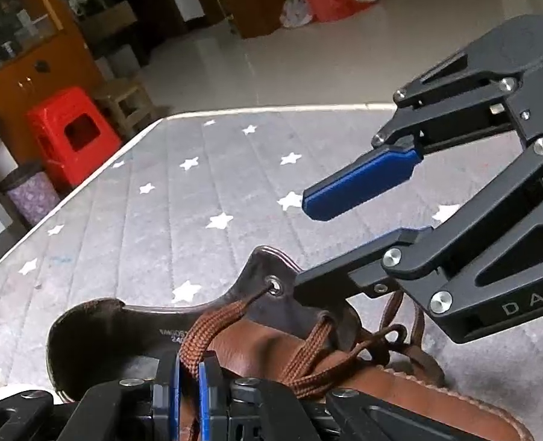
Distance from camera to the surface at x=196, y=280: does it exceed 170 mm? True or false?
True.
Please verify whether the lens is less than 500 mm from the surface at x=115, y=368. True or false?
True.
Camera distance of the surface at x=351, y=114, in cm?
46.4 cm.
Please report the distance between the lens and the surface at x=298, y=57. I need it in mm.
2864 mm.
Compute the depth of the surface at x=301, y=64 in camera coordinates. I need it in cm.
270.6 cm.
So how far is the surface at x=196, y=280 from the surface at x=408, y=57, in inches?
93.4 in.
